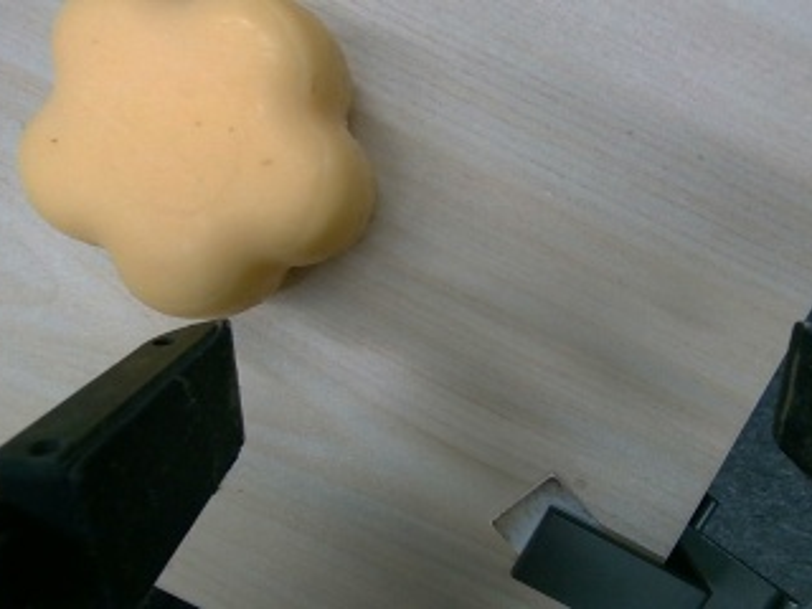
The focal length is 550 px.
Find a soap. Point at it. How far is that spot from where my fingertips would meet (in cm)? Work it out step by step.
Where the fingertips would meet: pixel (501, 346), depth ≈ 11.2 cm
Soap: pixel (201, 153), depth ≈ 10.2 cm
Ahead = object depth - fingertip depth = 10.2 - 11.2 = -1.0 cm
Right of the fingertips ≈ -5.7 cm
Down from the fingertips ≈ -3.7 cm
Total distance = sqrt(ahead^2 + right^2 + down^2) = sqrt((-1.0)^2 + (-5.7)^2 + (-3.7)^2) = 6.9 cm
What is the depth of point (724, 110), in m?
0.13
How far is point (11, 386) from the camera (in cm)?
14.7
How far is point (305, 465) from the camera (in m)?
0.15
